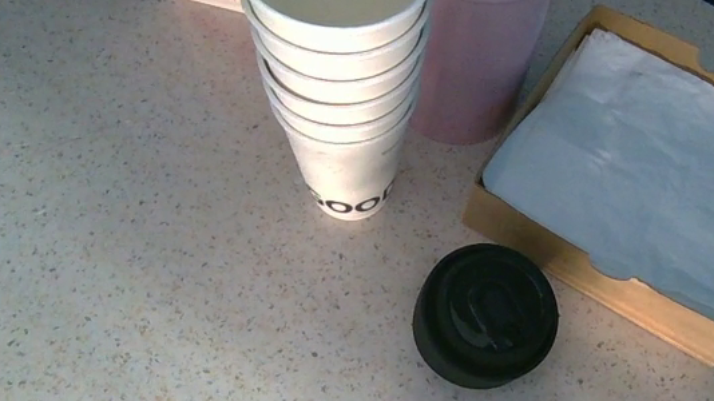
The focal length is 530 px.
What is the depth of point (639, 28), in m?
0.423
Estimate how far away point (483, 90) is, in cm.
37.6
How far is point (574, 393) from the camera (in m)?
0.354
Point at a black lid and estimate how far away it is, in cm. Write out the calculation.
Position in the image: (486, 313)
Endpoints: (417, 349), (549, 283)
Apparent span = √((549 − 417)² + (349 − 283)²) = 148 px
Physical span ≈ 9.4 cm
Depth = focal length × physical span / apparent span = 530 × 9.4 / 148 = 33.7 cm
